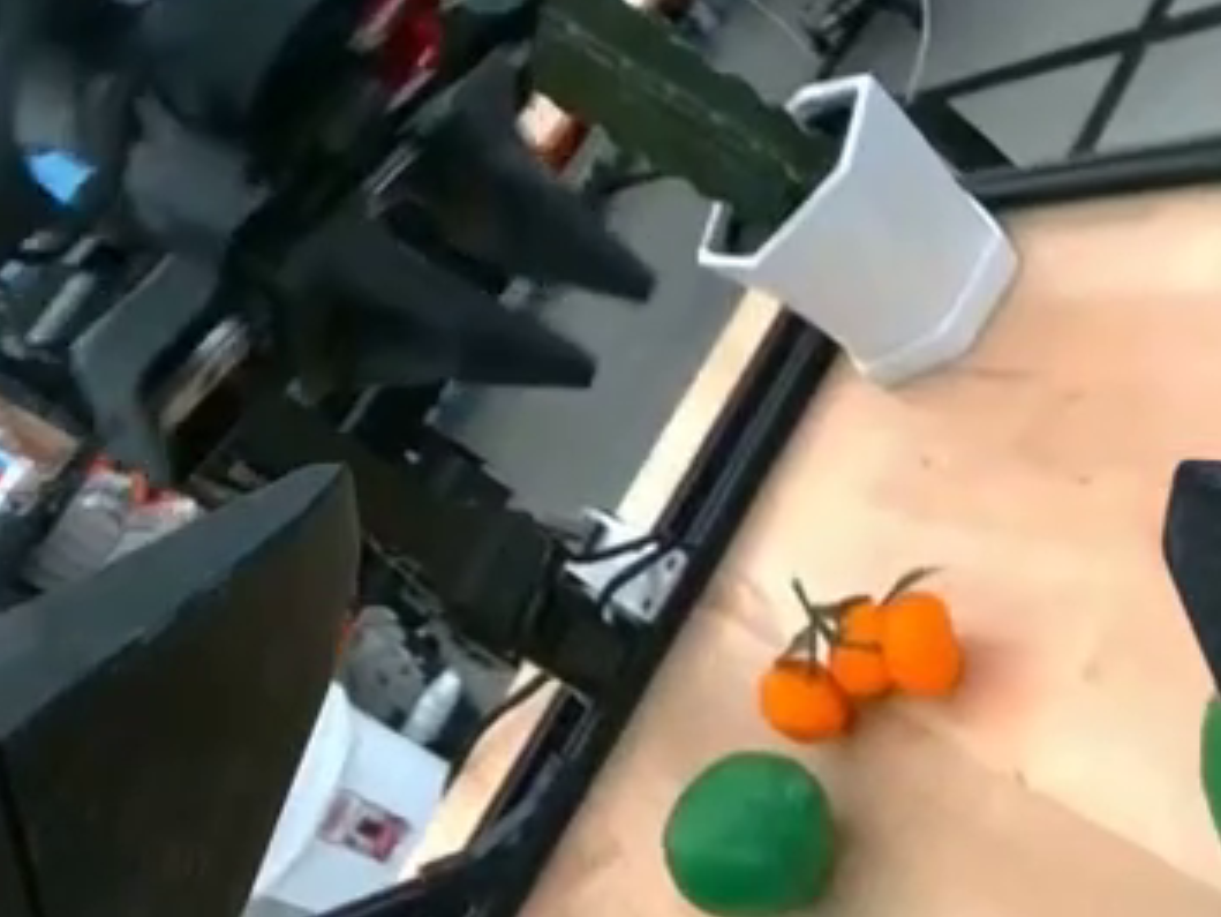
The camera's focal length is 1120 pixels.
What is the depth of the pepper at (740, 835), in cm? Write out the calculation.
Actual span: about 7.6 cm
Edge pixels: (665, 835), (835, 835)
Span in pixels = 835 - 665 = 170 px
Distance from the camera = focal length * actual span / span in pixels = 1120 * 7.6 / 170 = 50.1 cm
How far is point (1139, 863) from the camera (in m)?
0.39
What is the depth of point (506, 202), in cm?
31.4
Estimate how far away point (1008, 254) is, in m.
0.65
